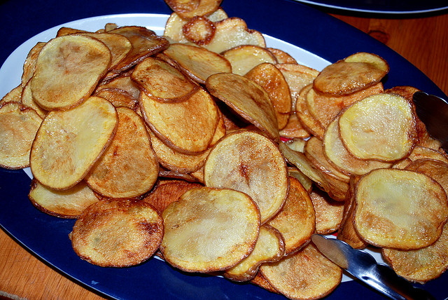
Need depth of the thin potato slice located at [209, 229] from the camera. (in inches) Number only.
14.6
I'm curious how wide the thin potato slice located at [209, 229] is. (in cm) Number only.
5.2
